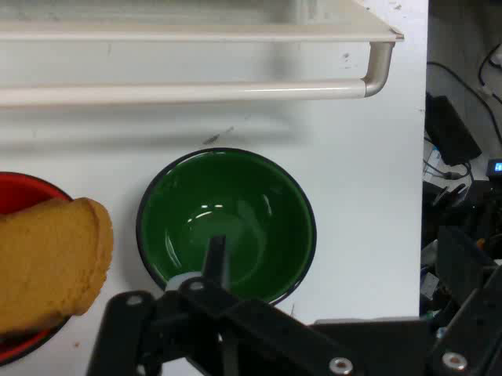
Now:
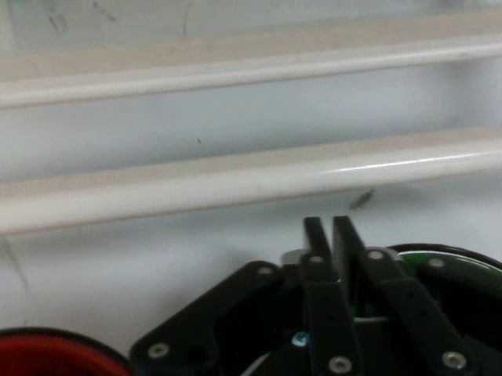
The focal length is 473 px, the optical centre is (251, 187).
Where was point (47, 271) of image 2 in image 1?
[19, 166]
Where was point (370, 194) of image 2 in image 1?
[217, 137]
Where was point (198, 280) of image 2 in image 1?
[112, 177]
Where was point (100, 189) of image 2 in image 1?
[66, 89]
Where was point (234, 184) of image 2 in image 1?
[128, 93]
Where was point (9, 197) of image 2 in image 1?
[24, 88]
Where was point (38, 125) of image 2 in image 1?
[18, 83]
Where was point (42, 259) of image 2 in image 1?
[16, 159]
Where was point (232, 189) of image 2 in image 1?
[127, 96]
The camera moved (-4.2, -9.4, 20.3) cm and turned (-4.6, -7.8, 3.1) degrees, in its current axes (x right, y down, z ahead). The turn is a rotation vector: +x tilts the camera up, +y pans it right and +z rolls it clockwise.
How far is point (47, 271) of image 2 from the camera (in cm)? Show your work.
Same point in image 1: (19, 166)
Lens distortion: small
Corrected for the turn = (19, 166) rotated by (4.6, 7.8, -3.1) degrees = (92, 140)
Disparity in y = 140 − 271 = -131 px
Pixels from centre = 140 − 187 = -47 px
Depth = (focal length × move down − pixels from centre × move ahead) / disparity = (473 × (-9.4) − (-47) × 20.3) / (-131) = (-4446.2 − (-954.1)) / (-131) = -3492.1 / (-131) = 26.7 cm
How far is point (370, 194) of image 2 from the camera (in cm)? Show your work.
Same point in image 1: (217, 137)
Lens distortion: small
Corrected for the turn = (217, 137) rotated by (4.6, 7.8, -3.1) degrees = (278, 98)
Disparity in y = 98 − 194 = -96 px
Pixels from centre = 98 − 187 = -89 px
Depth = (focal length × move down − pixels from centre × move ahead) / disparity = (473 × (-9.4) − (-89) × 20.3) / (-96) = (-4446.2 − (-1806.7)) / (-96) = -2639.5 / (-96) = 27.5 cm
